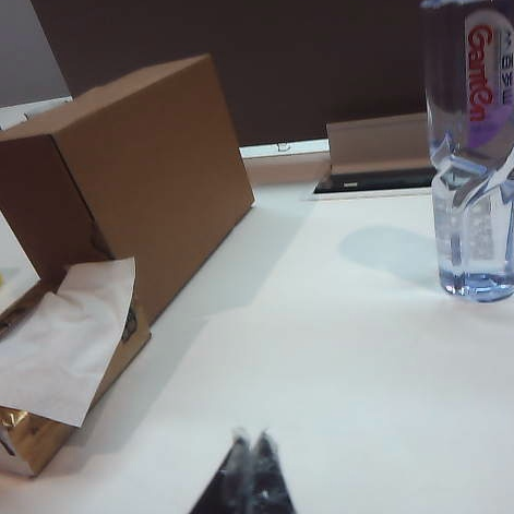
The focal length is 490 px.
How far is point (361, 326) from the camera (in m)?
0.374
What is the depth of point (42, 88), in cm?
219.1
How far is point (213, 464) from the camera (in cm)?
29.7
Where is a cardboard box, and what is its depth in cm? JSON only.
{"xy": [127, 170], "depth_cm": 40.0}
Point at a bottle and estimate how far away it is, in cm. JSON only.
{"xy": [476, 28], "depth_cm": 27.2}
